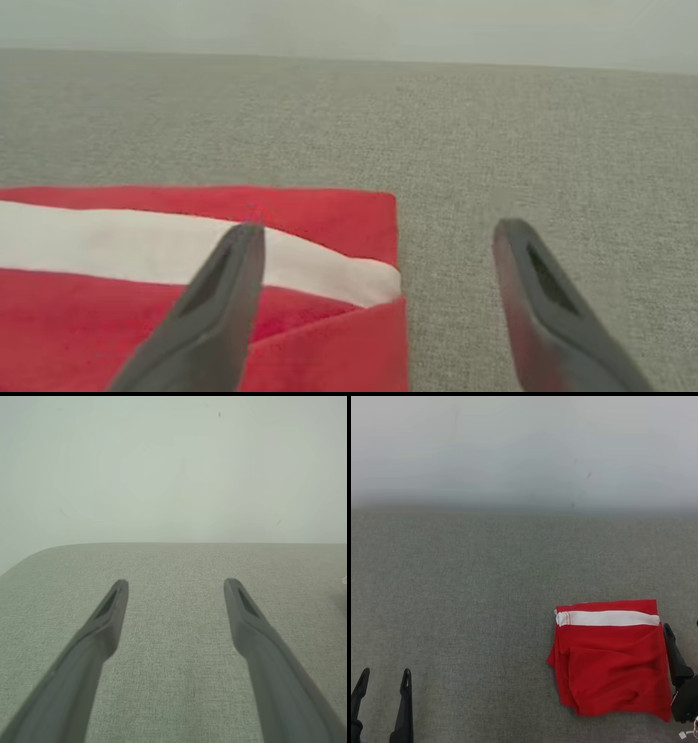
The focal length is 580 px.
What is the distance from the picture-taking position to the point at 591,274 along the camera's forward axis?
0.212m

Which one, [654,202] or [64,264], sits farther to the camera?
[654,202]

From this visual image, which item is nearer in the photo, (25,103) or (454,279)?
(454,279)

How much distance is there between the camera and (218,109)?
0.324 m

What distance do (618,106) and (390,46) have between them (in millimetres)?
278

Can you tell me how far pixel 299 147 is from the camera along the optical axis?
0.951 feet

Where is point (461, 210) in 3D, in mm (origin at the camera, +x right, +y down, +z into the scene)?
(49, 6, 247)

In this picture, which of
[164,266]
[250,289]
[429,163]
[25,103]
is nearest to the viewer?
[250,289]

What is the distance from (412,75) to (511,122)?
82 mm

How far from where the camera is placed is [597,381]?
0.071m

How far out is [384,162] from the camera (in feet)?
0.919

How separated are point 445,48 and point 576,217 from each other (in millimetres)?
343

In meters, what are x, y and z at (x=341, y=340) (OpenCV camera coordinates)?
(-0.002, 0.039, 0.154)

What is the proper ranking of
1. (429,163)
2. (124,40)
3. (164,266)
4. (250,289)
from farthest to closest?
1. (124,40)
2. (429,163)
3. (164,266)
4. (250,289)

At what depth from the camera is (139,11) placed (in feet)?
1.966

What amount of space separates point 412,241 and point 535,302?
0.148m

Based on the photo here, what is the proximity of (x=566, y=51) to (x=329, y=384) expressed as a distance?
0.463m

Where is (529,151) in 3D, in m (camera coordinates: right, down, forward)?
(0.091, -0.023, 0.284)

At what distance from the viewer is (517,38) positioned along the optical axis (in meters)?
0.524

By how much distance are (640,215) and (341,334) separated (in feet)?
0.503

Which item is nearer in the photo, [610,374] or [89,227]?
[610,374]

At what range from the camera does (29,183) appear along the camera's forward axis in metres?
0.273

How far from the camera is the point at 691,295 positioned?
20.1 centimetres
